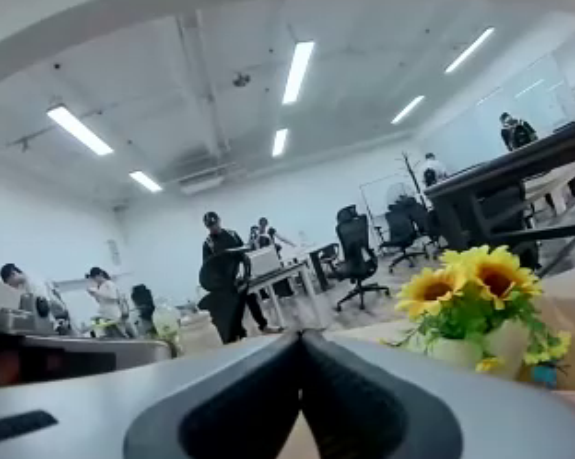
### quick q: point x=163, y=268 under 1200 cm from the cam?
Yes

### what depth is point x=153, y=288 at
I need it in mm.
5508 mm

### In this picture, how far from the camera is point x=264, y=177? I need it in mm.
5793 mm

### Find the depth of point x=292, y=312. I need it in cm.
403.8 cm

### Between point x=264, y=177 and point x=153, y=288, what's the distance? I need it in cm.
326.2 cm

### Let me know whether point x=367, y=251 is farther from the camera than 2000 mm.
Yes

